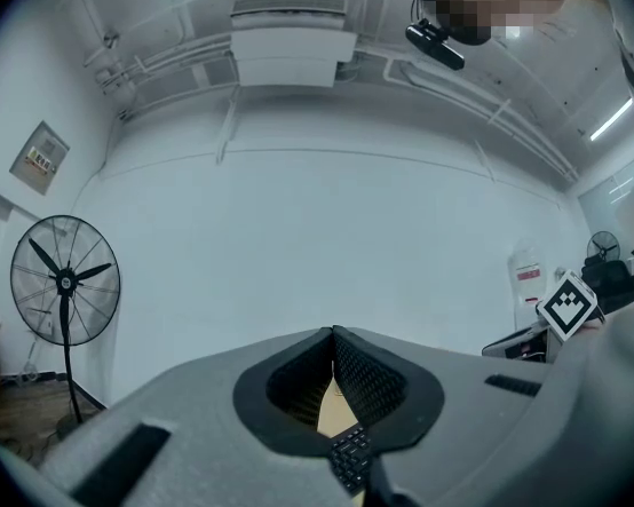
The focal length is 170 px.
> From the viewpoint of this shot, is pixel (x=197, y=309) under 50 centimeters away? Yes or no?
no
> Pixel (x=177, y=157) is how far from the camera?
106.3 centimeters
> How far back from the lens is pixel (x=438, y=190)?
111.7 centimeters
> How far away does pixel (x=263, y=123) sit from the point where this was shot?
123.3 centimeters
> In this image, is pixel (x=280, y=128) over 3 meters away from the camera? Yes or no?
no
